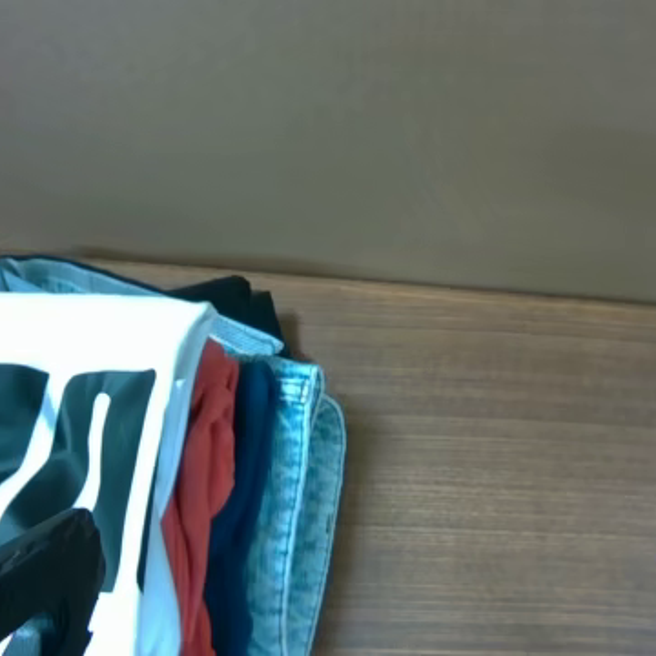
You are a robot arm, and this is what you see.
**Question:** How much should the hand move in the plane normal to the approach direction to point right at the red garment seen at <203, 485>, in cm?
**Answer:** left by 8.3 / down by 10.4

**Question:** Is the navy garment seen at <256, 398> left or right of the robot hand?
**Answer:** left

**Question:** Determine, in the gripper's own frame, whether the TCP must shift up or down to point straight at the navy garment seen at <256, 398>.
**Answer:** down

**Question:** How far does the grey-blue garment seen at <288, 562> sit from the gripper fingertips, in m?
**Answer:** 0.219

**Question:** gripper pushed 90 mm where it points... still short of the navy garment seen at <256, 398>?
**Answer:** Yes.

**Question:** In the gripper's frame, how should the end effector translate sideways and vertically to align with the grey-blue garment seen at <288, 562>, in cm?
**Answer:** left by 5.1 / down by 16.0

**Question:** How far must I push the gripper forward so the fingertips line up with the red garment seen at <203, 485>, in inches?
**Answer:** 5.2

